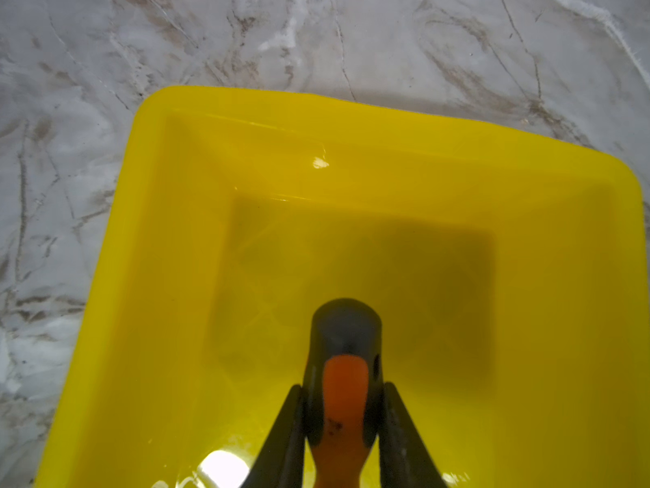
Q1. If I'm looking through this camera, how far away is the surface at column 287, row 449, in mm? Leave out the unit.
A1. 63

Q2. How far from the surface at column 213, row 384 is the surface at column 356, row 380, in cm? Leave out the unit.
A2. 10.5

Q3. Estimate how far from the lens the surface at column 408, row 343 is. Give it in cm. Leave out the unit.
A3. 15.0

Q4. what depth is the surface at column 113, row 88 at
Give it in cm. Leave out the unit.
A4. 18.0

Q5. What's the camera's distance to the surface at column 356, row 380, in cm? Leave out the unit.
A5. 7.3

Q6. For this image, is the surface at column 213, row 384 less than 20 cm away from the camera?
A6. Yes.

